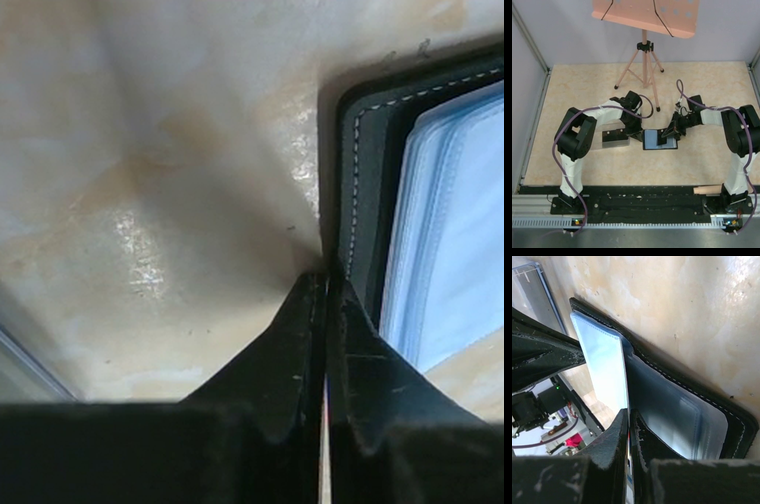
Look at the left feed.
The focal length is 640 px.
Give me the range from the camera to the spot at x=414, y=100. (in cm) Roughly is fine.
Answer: 11 cm
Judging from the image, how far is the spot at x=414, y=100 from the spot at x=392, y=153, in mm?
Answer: 11 mm
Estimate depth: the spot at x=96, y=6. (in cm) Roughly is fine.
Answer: 8 cm
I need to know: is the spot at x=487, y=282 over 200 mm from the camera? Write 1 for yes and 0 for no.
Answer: 0
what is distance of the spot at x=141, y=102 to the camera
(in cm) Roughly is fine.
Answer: 10 cm
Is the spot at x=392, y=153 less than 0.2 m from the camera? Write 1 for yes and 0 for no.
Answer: 1
